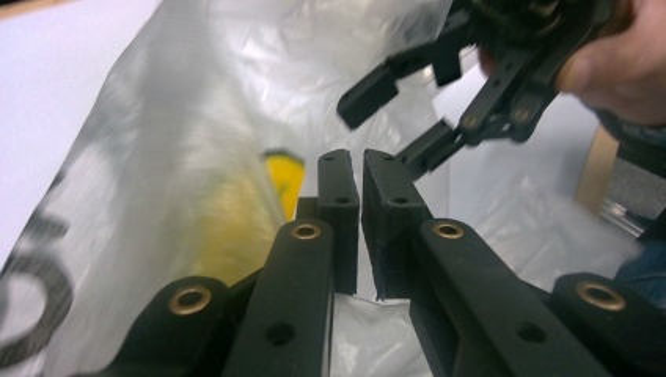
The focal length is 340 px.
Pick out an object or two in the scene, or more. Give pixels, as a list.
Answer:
- crumpled clear plastic bag (197,101)

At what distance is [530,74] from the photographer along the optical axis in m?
0.166

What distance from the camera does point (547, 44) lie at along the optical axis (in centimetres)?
16.3

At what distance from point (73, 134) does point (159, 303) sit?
0.263 metres

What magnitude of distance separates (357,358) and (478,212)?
15.8 centimetres

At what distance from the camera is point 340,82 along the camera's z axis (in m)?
0.339

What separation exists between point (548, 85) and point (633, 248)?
0.237 meters

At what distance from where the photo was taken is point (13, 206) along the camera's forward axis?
0.213 metres

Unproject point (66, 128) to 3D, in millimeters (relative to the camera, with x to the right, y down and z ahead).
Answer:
(-202, -46, 256)

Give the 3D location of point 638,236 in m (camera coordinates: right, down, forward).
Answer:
(0.276, 0.043, 0.306)

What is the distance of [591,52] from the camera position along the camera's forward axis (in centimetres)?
15.4

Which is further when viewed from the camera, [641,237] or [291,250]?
[641,237]

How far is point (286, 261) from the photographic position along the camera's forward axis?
0.222 feet

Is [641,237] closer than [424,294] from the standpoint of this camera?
No

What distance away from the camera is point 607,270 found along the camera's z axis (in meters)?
0.275

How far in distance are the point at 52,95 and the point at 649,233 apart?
0.531 meters

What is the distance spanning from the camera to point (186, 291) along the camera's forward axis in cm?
6.1
